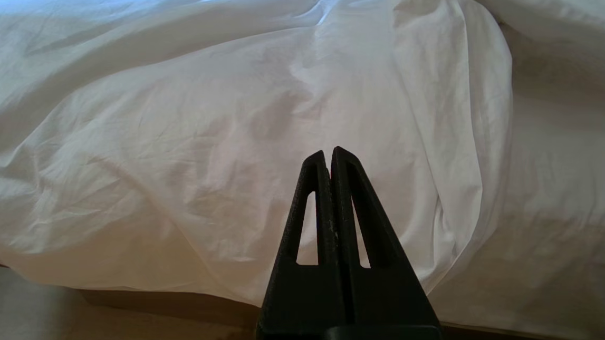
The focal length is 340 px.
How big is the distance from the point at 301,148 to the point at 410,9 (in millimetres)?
203

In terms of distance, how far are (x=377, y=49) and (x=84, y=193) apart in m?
0.383

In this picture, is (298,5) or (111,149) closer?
(111,149)

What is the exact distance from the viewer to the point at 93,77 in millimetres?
422

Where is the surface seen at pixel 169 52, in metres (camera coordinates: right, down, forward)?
(-0.186, -0.165, 0.478)

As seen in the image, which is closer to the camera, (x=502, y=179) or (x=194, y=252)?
(x=502, y=179)

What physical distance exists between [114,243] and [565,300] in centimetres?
56.3

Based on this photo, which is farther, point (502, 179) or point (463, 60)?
point (463, 60)

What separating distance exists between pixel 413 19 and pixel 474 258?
29.6 cm

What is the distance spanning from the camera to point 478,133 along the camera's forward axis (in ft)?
1.060

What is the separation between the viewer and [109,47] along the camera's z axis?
458 mm

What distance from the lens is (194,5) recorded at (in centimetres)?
56.4

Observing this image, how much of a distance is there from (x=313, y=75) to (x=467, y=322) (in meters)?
0.418

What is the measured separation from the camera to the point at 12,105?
38.5 centimetres

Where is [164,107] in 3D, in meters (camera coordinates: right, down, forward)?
(-0.159, -0.072, 0.391)

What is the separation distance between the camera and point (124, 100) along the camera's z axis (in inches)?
15.62

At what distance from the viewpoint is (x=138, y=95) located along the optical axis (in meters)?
0.401

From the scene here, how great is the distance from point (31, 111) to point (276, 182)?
30.0 centimetres

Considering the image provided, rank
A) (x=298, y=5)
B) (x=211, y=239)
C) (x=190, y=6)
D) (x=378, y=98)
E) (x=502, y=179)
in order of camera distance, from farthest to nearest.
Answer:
(x=298, y=5) → (x=190, y=6) → (x=378, y=98) → (x=211, y=239) → (x=502, y=179)

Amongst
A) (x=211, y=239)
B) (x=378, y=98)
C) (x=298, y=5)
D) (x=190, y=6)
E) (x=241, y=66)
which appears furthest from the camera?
(x=298, y=5)

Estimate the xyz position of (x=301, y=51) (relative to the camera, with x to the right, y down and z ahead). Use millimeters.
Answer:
(-2, -178, 519)

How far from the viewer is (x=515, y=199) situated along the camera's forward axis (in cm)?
39.8

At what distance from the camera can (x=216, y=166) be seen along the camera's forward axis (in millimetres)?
354
